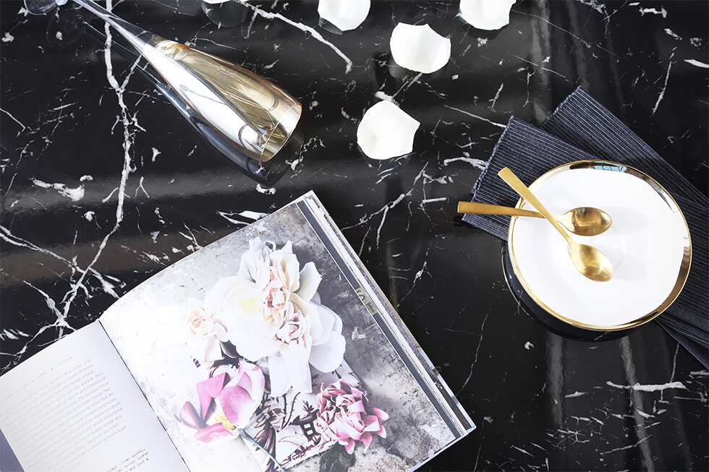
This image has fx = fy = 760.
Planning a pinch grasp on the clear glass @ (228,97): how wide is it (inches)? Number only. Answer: 2.2
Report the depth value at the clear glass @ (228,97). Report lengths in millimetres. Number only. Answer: 652
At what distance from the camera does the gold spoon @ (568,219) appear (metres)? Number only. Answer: 0.635
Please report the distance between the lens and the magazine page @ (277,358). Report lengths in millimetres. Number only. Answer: 643
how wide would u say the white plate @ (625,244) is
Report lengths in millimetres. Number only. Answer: 152
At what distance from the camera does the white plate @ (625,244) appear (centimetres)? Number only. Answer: 63.5
